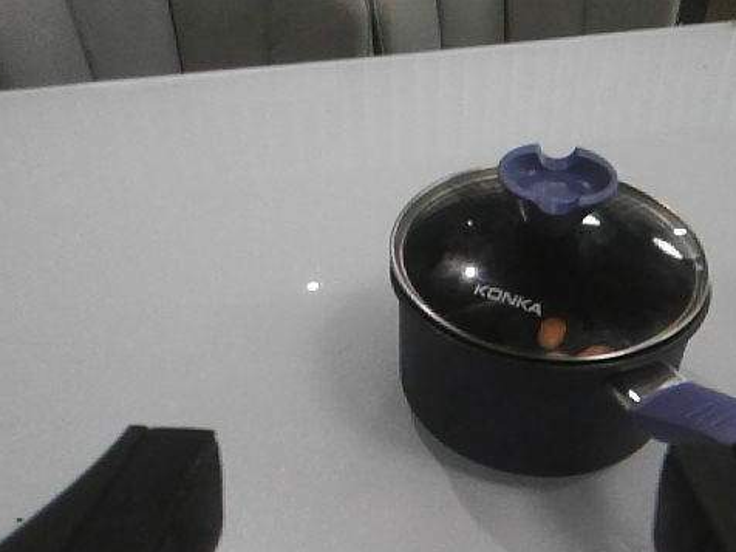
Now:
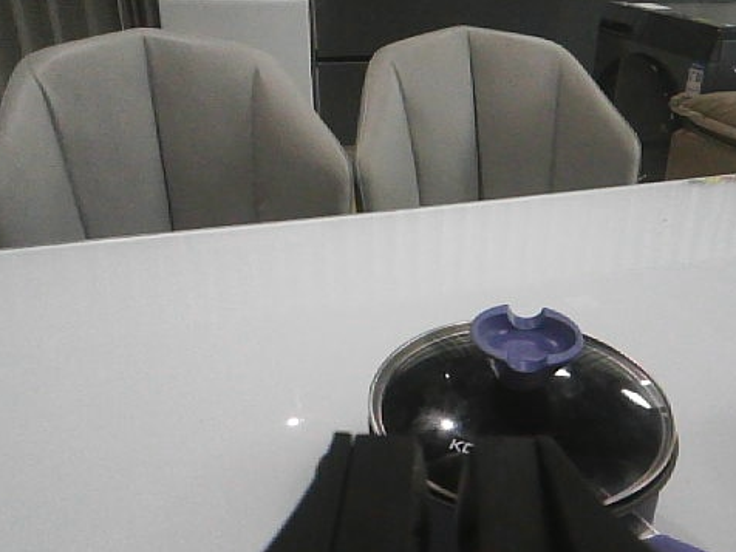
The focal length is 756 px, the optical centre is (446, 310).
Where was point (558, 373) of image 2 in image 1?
[588, 220]
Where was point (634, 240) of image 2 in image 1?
[670, 87]
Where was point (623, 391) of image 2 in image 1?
[656, 241]
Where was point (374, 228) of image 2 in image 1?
[393, 72]
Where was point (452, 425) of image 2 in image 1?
[476, 271]
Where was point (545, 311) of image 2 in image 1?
[578, 151]
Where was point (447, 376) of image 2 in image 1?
[470, 223]
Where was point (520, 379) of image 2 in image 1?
[549, 223]
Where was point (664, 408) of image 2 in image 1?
[698, 259]
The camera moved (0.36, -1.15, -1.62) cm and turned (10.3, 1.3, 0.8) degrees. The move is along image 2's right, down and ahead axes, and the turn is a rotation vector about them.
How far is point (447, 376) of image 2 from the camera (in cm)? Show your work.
Same point in image 1: (470, 223)
Lens distortion: small
Without the rotation = (470, 223) rotated by (-10.3, -1.3, -0.8) degrees = (452, 359)
Disparity in y = 359 − 376 = -17 px
Pixels from centre = 359 − 310 = 49 px
Depth = (focal length × move down − pixels from centre × move ahead) ÷ disparity = (756 × (-1.15) − 49 × (-1.62)) ÷ (-17) = (-869.4 − (-79.38)) ÷ (-17) = -790.02 ÷ (-17) = 46.5 cm
